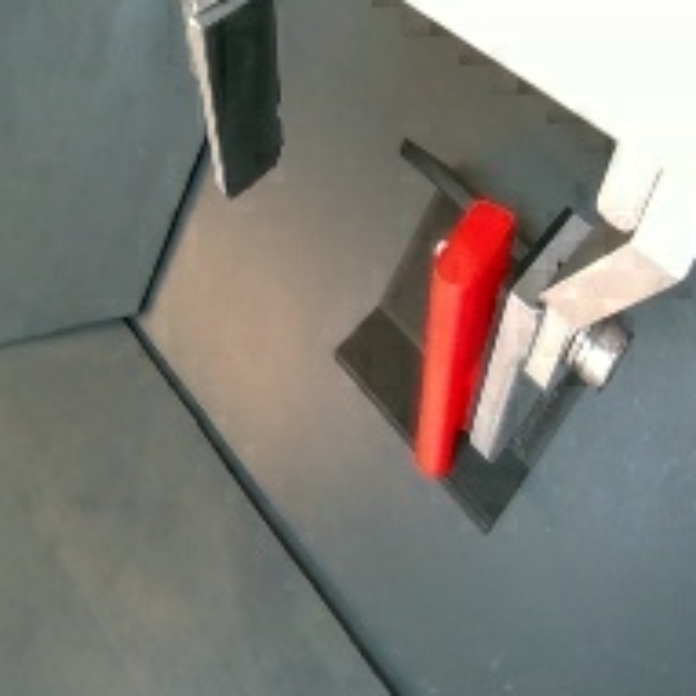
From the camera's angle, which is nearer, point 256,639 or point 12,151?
point 256,639

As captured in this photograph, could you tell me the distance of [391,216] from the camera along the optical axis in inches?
14.46

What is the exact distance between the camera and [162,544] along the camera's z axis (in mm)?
401

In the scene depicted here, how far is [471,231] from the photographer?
259 mm

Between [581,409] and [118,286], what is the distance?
0.351 m

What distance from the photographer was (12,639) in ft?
1.214

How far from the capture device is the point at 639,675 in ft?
1.019

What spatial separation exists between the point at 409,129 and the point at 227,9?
233mm

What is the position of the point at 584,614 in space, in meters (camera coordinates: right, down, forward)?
(0.136, 0.115, 0.323)

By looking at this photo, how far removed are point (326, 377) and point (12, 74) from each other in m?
0.267

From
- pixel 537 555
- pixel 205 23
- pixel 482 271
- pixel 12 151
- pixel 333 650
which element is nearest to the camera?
pixel 205 23

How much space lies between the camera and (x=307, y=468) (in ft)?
1.327

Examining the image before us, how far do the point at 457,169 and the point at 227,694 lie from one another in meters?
0.291

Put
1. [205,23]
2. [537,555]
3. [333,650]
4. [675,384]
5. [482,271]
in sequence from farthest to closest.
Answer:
1. [333,650]
2. [537,555]
3. [675,384]
4. [482,271]
5. [205,23]

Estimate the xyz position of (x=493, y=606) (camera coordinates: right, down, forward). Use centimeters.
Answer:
(9.0, 12.0, 34.7)

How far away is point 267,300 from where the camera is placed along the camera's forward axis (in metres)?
0.414

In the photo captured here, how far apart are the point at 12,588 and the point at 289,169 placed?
0.294 metres

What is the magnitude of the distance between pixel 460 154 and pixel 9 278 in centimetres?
35.1

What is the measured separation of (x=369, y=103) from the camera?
371 millimetres

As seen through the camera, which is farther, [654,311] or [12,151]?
[12,151]

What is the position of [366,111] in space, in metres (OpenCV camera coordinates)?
(0.012, -0.114, 0.373)

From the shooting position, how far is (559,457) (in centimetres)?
32.6

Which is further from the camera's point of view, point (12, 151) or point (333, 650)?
point (12, 151)
